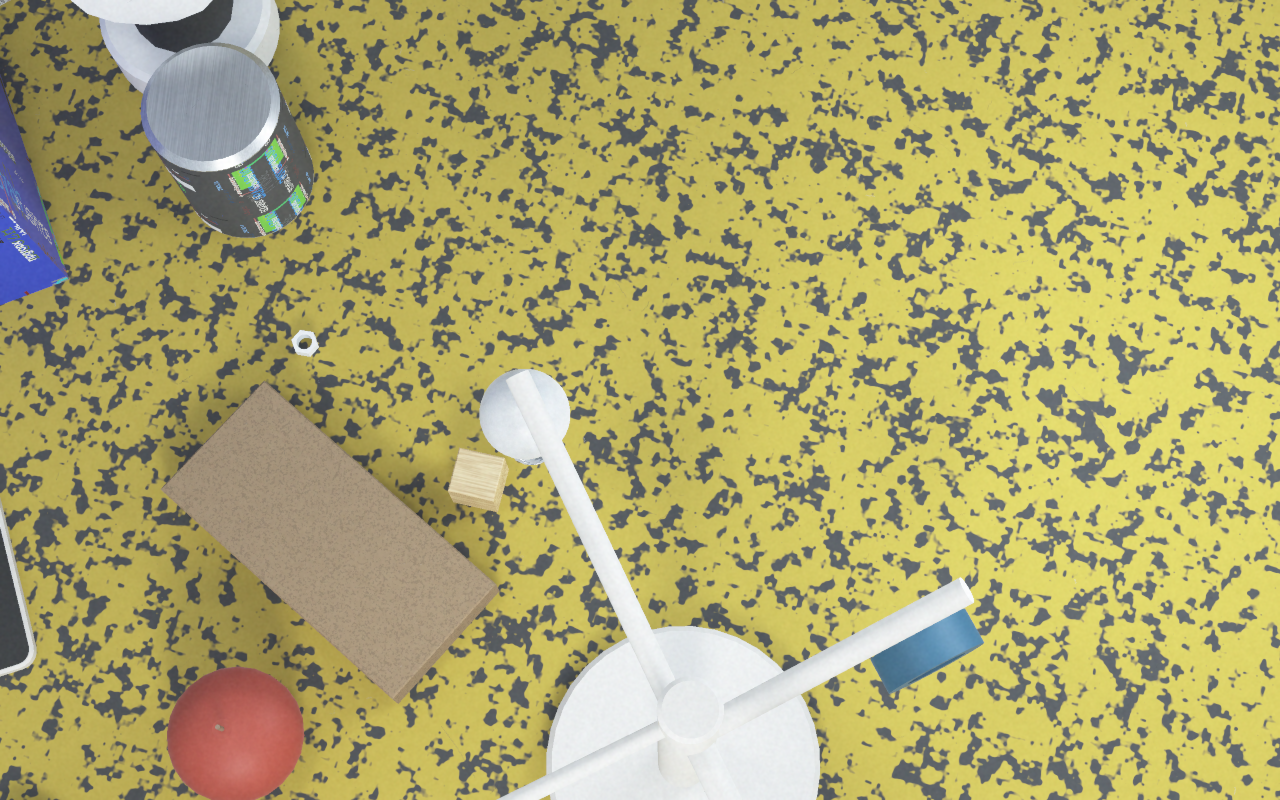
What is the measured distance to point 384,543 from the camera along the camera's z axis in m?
1.03

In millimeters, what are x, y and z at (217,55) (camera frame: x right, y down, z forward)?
(-225, -183, 1011)

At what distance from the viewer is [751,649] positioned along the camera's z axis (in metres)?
1.02

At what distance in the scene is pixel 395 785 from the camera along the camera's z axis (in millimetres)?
1018

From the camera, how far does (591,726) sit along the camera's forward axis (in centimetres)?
101.1

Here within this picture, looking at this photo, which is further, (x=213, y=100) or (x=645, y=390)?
(x=645, y=390)

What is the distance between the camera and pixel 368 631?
1.01 m

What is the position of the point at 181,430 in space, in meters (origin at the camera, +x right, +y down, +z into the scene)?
(-0.258, 0.017, 1.071)

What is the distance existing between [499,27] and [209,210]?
8.21 inches

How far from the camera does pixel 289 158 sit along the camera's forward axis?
1044 millimetres

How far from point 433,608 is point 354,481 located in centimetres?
8.3

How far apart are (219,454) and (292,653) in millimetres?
116

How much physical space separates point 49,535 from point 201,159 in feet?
0.76

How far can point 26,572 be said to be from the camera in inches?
41.36

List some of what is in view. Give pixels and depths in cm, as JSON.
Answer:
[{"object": "bulb", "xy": [511, 421], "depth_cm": 88.0}]

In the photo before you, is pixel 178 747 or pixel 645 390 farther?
pixel 645 390

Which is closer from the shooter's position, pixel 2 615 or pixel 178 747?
pixel 178 747

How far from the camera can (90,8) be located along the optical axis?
1.01 meters
